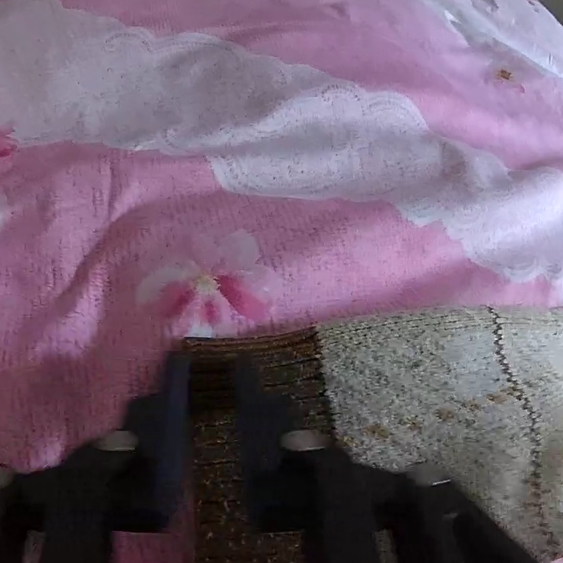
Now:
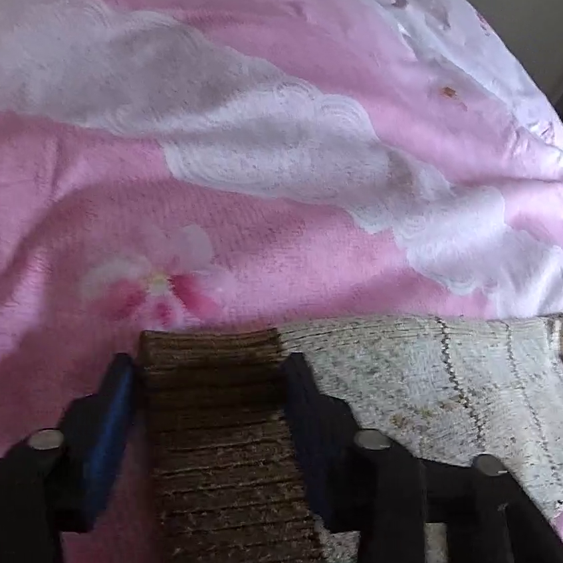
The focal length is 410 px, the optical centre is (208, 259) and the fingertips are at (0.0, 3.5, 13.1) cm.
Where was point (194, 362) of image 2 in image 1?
[231, 364]
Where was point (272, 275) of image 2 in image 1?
[318, 273]
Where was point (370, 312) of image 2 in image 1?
[419, 305]
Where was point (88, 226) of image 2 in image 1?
[142, 240]
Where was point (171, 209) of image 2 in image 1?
[219, 217]
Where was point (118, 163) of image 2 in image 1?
[169, 181]
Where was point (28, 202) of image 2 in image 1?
[88, 223]
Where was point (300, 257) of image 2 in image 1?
[347, 254]
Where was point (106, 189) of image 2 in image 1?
[158, 206]
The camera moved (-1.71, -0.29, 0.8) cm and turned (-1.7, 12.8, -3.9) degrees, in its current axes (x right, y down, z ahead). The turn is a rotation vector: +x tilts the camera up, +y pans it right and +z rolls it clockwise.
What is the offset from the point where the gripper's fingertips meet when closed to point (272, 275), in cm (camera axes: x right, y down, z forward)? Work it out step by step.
Same point in image 1: (318, 273)
Lens distortion: small
Corrected for the turn = (318, 273) rotated by (1.7, -12.8, 3.9) degrees = (223, 265)
Disparity in x = 223 − 272 = -49 px
Pixels from centre = 223 − 208 = 15 px
Depth = (focal length × move right − pixels from centre × move ahead) / disparity = (410 × (-1.71) − 15 × 0.8) / (-49) = (-701.1 − 12) / (-49) = -713.1 / (-49) = 14.6 cm
Right of the camera = (x − centre x) × depth / focal length = (272 − 208) × 14.6 / 410 = 2.3 cm
Down from the camera = (y − centre y) × depth / focal length = (275 − 259) × 14.6 / 410 = 0.6 cm
From the fingertips = (right, down, depth) − fingertips = (2.3, 0.6, 14.6) − (0.0, 3.5, 13.1) = (2.3, -2.9, 1.5) cm
Is that point where the fingertips would close? no
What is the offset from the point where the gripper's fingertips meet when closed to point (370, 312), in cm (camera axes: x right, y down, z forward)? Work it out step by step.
Same point in image 1: (419, 305)
Lens distortion: too large to triangulate
Estimated depth ≈ 16.3 cm
Right of the camera ≈ 6.9 cm
Down from the camera ≈ 2.2 cm
From the fingertips = (right, down, depth) − fingertips = (6.9, 2.2, 16.3) − (0.0, 3.5, 13.1) = (6.9, -1.3, 3.2) cm
Is that point where the fingertips would close? no
